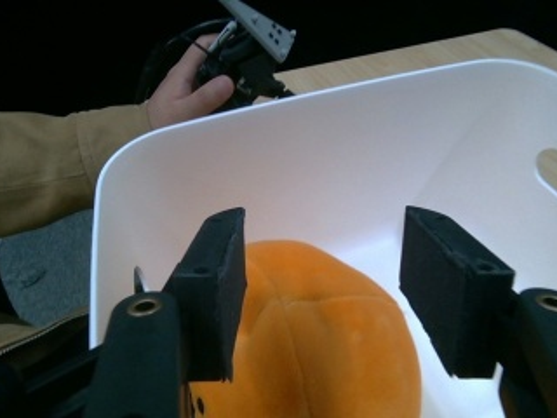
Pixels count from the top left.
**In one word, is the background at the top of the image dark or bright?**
Dark

**Given the surface at x=300, y=366 and the surface at x=495, y=141, return the one farther from the camera.**
the surface at x=495, y=141

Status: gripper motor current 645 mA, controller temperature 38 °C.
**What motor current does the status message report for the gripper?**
The reported gripper motor current is 645 mA.

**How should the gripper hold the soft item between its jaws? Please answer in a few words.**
Gently, with a light, even squeeze.

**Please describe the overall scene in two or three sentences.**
A gripper with two black jaws is positioned over a white container holding a rounded, orange, plush item. Beyond the container, a person in a tan sleeve is holding a dark device with a metallic part. A light wooden surface is visible behind the container.

**Please report the distance between the lens and the toy seen at x=315, y=333.**
0.123 m

